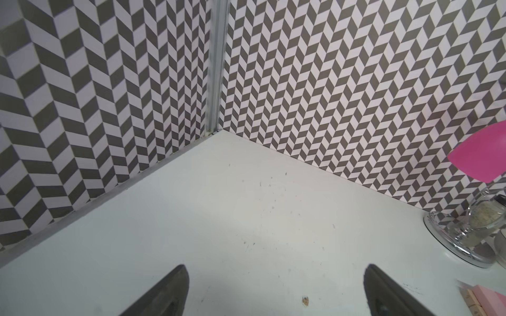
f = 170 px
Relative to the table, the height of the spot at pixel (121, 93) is 4.5 inches.
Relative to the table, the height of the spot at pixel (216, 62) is 6.8 inches.
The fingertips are 6.2 inches off the table.
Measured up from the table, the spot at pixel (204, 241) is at 0.0 inches.
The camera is 9.8 inches above the table.
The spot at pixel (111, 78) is 5.5 inches above the table.
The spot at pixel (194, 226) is 0.0 inches above the table.
